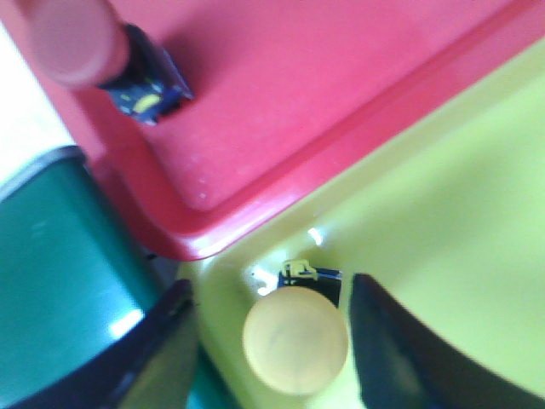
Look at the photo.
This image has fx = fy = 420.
### Which way would you flick the yellow button located at [295, 339], right or left from the camera's view, to widen its gap to the red button located at [72, 38]? Answer in JSON.
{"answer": "right"}

### Suppose I mirror this picture across its horizontal axis. Would the red button located at [72, 38] then appear on the right or left? Answer in JSON.
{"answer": "left"}

